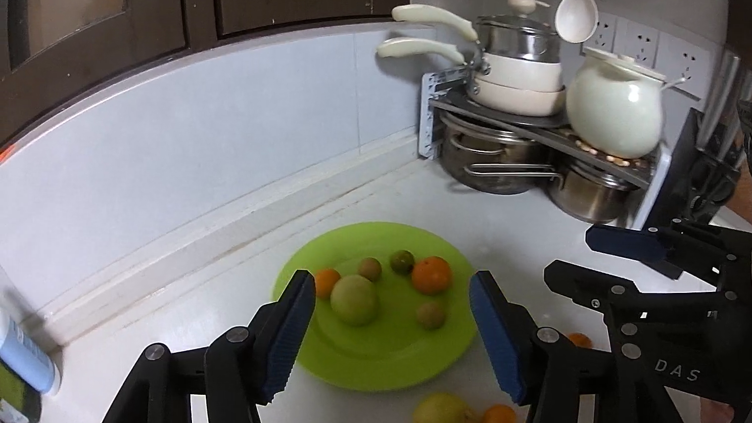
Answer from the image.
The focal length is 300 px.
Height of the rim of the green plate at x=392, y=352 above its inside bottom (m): 0.015
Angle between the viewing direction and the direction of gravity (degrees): 52
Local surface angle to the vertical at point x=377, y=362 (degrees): 69
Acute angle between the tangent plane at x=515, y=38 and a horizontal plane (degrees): 85
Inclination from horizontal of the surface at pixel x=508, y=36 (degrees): 86
